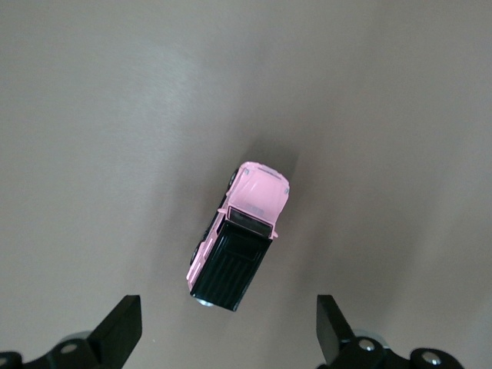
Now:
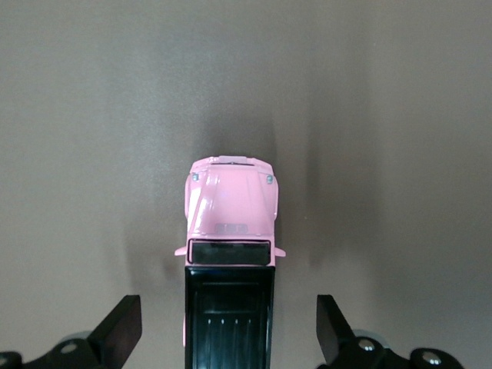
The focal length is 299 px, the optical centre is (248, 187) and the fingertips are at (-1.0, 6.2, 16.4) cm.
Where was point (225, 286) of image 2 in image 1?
[242, 239]
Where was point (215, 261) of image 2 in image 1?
[240, 223]
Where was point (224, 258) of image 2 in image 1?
[245, 224]
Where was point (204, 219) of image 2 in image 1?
[241, 197]
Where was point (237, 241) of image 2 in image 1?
[255, 218]
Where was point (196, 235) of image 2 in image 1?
[234, 205]
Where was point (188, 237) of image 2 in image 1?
[229, 204]
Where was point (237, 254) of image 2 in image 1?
[253, 225]
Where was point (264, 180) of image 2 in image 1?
[283, 190]
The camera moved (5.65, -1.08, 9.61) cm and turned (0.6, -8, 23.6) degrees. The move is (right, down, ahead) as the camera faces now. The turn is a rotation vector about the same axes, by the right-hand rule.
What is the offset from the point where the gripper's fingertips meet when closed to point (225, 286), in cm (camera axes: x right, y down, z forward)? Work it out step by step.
Match in image 1: (242, 239)
Lens distortion: small
With the camera's turn undone = (242, 239) rotated by (-0.6, 8, -23.6) degrees = (305, 232)
Shift in x = 305 - 225 = 80 px
Pixels from centre = 305 - 248 = 57 px
Depth = (focal length · move right - pixels from centre · move ahead) / shift = (299 · 5.65 - 57 · 9.61) / 80 = (1689.35 - 547.77) / 80 = 1141.58 / 80 = 14.3 cm
Right of the camera = (x - centre x) · depth / focal length = (225 - 248) · 14.3 / 299 = -1.1 cm
Down from the camera = (y - centre y) · depth / focal length = (286 - 187) · 14.3 / 299 = 4.7 cm
From the fingertips = (right, down, depth) - fingertips = (-1.1, 4.7, 14.3) - (-1.0, 6.2, 16.4) = (-0.1, -1.5, -2.1) cm
Would the fingertips close on that exact spot? maybe
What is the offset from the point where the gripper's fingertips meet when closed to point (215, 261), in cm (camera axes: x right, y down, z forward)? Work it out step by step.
Match in image 1: (240, 223)
Lens distortion: small
With the camera's turn undone = (240, 223) rotated by (-0.6, 8, -23.6) degrees = (297, 218)
Shift in x = 297 - 215 = 82 px
Pixels from centre = 297 - 248 = 49 px
Depth = (focal length · move right - pixels from centre · move ahead) / shift = (299 · 5.65 - 49 · 9.61) / 82 = (1689.35 - 470.89) / 82 = 1218.46 / 82 = 14.9 cm
Right of the camera = (x - centre x) · depth / focal length = (215 - 248) · 14.9 / 299 = -1.6 cm
Down from the camera = (y - centre y) · depth / focal length = (261 - 187) · 14.9 / 299 = 3.7 cm
From the fingertips = (right, down, depth) - fingertips = (-1.6, 3.7, 14.9) - (-1.0, 6.2, 16.4) = (-0.6, -2.5, -1.5) cm
Would the fingertips close on that exact spot? no
